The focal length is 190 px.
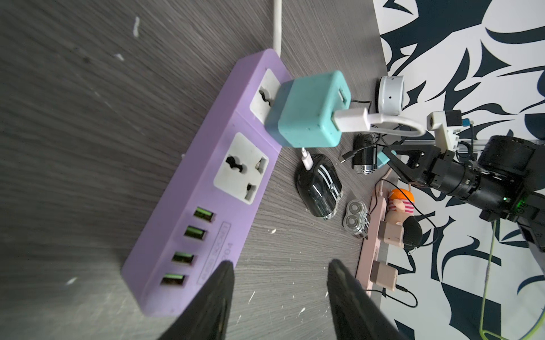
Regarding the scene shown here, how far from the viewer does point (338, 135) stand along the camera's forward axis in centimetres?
11.6

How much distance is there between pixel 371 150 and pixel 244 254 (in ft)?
0.908

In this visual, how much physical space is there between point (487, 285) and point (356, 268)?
51.0cm

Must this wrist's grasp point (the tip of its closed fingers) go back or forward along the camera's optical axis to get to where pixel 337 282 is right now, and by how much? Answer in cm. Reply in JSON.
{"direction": "back", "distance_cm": 1.9}

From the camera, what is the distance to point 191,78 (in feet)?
0.395

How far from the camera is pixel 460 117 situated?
1.083 feet

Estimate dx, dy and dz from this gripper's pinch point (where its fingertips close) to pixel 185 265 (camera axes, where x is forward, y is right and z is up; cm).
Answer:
(0.0, -4.6, 0.3)

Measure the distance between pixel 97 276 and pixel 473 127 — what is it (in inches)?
37.58

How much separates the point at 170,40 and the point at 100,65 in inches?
1.51

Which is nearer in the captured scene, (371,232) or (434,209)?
(371,232)

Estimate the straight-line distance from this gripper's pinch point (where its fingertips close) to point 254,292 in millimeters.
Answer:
106

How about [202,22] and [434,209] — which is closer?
[202,22]

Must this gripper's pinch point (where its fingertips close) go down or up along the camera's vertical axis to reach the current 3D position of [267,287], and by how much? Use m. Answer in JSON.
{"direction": "down", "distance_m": 0.067}

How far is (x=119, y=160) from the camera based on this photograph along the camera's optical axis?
96mm

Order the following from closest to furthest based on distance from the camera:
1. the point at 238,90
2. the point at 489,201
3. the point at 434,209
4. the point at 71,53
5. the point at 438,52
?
the point at 71,53, the point at 238,90, the point at 489,201, the point at 438,52, the point at 434,209

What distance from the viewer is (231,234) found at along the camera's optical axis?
11.5 centimetres

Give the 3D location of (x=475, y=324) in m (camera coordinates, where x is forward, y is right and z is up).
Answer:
(0.565, 0.588, -0.450)

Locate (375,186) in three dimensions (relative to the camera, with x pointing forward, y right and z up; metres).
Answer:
(0.496, 0.254, -0.056)

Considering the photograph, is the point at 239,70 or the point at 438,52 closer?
the point at 239,70

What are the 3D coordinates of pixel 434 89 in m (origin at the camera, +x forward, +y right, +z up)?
(0.580, 0.477, 0.214)

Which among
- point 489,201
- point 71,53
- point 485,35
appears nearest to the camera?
point 71,53

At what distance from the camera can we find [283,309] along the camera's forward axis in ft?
0.712

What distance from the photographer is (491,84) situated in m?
0.513

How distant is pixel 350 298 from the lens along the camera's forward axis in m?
0.065

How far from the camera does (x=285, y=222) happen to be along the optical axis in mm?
209

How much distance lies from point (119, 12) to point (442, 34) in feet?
2.031
